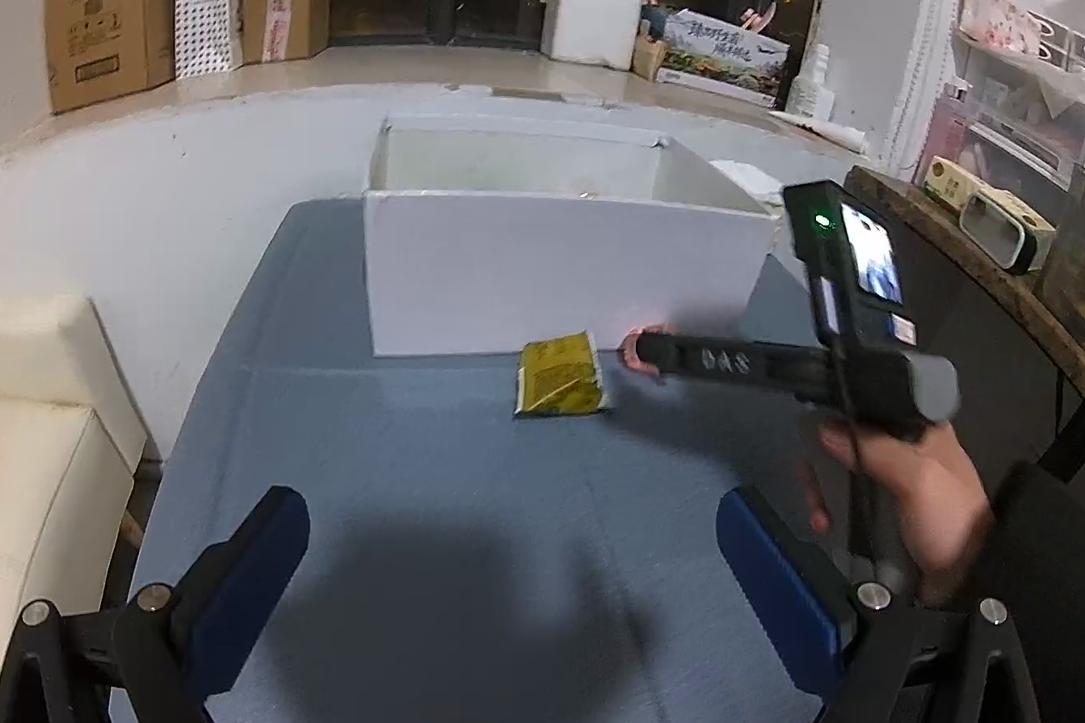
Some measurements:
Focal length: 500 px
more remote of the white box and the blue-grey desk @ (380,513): white box
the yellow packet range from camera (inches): 12
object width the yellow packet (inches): 2
